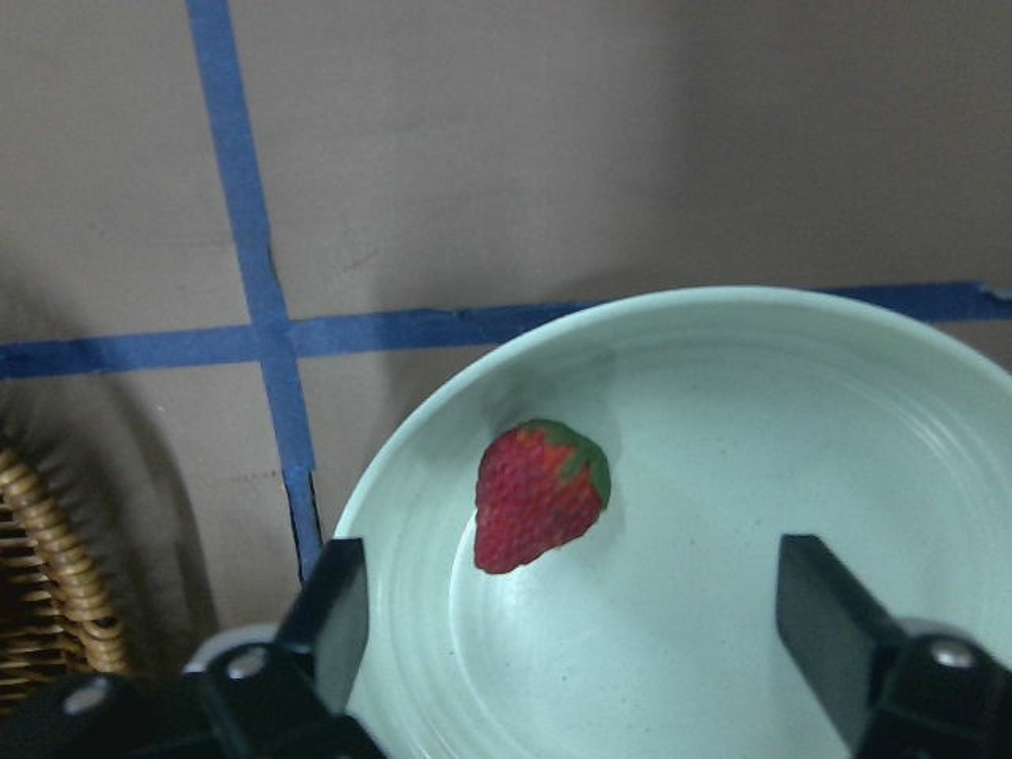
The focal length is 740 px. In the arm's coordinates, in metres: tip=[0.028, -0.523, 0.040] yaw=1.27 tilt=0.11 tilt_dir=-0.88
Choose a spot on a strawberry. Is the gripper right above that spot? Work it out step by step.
Strawberry: at (543, 490)
Going straight down, the gripper lands at: (573, 509)
Error right in the picture ≈ -0.007 m
Error up in the picture ≈ 0.006 m
Picture right, in the arm's axes = (cos(yaw), sin(yaw)) = (cos(1.27), sin(1.27)) = (0.296, 0.955)
Picture up, in the arm's axes = (-sin(yaw), cos(yaw)) = (-0.955, 0.296)
Move = error right × picture right + error up × picture up = -0.007 × (0.296, 0.955) + 0.006 × (-0.955, 0.296) = (-0.008, -0.005) m
New position = tip + move = (0.028, -0.523) + (-0.008, -0.005) = (0.020, -0.528) m
Distance to move = √((-0.008)² + (-0.005)²) = 0.009 m
Lined up (within 0.02 m)? 0.009 < 0.02, so yes
